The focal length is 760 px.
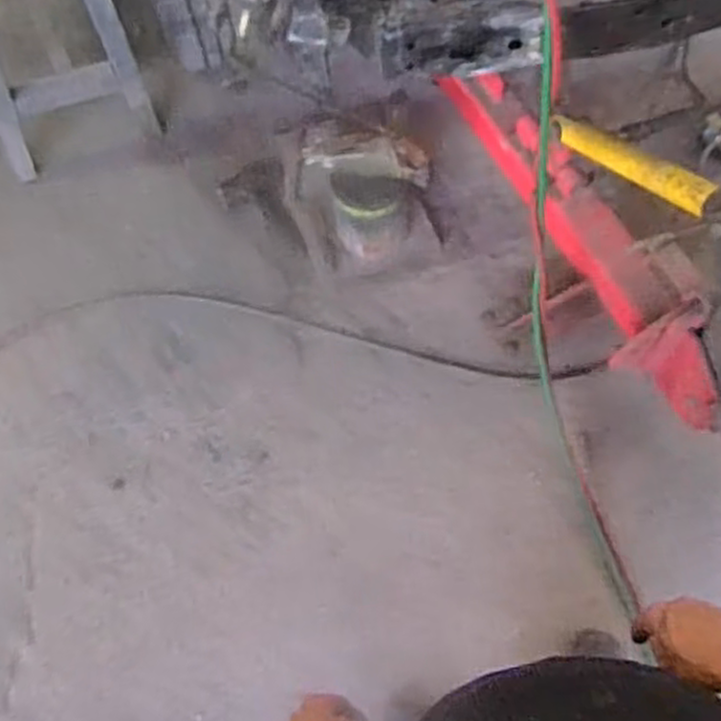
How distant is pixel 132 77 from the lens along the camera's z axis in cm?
161.3

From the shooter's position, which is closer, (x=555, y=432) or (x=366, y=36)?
(x=366, y=36)

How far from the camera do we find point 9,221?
1697mm

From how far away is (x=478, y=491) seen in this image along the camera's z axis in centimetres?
151.8

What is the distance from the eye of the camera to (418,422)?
61.69 inches

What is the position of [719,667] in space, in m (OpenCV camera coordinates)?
(0.285, 0.243, 0.624)

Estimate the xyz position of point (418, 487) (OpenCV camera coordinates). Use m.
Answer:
(0.115, 0.250, 1.542)

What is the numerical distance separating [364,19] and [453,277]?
620 millimetres

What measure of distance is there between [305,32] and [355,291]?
0.655 meters

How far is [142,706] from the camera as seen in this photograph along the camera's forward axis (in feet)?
4.628

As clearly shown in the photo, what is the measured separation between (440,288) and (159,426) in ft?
2.106

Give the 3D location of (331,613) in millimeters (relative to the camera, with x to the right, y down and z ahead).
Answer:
(-55, 477, 1483)

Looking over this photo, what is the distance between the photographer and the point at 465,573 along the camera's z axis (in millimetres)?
1488

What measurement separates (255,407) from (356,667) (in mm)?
528

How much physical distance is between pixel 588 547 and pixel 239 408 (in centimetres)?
72.5

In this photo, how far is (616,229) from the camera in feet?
4.746

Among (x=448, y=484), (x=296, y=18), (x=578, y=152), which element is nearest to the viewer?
(x=296, y=18)

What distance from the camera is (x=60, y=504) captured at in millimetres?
1505

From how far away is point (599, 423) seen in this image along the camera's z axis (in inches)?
61.76

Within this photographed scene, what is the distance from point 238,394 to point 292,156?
560 mm

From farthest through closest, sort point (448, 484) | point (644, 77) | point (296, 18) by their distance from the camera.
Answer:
1. point (644, 77)
2. point (448, 484)
3. point (296, 18)

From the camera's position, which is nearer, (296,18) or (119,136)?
(296,18)

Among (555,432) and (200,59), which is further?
(200,59)
